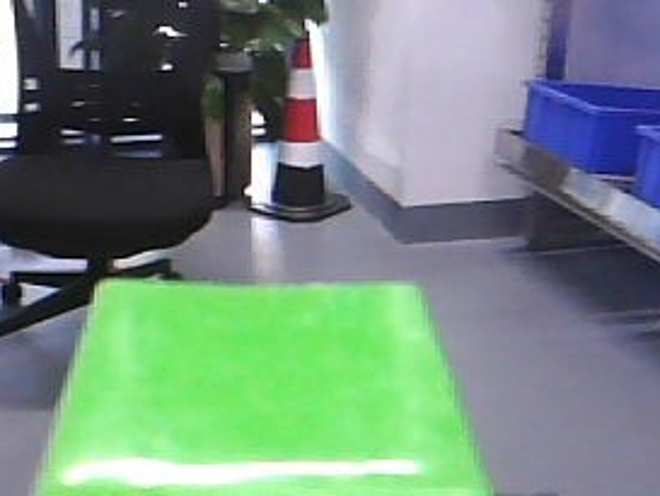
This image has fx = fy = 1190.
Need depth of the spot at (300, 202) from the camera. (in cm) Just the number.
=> 333.7
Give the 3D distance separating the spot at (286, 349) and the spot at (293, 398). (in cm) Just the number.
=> 0.8
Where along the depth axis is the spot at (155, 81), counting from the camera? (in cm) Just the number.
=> 257.2
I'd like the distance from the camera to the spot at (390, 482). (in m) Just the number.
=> 0.088
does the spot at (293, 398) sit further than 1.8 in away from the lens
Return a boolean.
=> True
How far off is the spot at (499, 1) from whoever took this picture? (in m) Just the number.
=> 2.965
